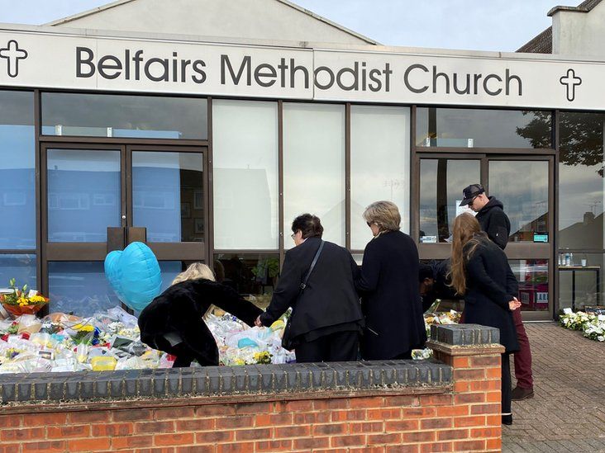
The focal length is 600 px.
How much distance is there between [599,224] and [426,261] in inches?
108

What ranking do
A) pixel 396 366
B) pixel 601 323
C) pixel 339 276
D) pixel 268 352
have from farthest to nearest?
pixel 601 323 > pixel 268 352 > pixel 339 276 > pixel 396 366

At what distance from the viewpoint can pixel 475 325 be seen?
3.75 metres

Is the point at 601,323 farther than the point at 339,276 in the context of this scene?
Yes

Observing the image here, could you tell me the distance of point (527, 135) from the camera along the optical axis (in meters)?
8.74

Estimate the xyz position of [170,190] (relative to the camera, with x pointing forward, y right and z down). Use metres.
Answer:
(8.31, -1.78, -0.49)

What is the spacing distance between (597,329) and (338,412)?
5.60 m

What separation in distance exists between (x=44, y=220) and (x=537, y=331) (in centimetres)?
673

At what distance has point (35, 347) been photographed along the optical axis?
6070 mm

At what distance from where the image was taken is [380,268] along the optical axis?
4.26 meters

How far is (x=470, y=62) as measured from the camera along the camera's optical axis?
27.8ft

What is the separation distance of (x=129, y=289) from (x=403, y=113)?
4496mm

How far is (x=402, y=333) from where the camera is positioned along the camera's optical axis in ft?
13.8

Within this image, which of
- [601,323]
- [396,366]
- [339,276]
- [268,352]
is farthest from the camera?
[601,323]

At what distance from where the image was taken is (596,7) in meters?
11.8

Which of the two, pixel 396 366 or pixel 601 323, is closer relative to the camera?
pixel 396 366

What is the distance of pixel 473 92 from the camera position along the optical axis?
8490 mm

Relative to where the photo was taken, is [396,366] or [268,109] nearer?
[396,366]

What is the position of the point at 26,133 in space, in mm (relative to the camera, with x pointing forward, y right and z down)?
(8043, -3556, -1208)

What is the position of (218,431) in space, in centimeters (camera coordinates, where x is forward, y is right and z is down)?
(330, -45, 111)

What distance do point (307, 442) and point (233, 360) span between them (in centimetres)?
233

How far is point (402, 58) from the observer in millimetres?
8395

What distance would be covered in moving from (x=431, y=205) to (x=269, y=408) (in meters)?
5.87
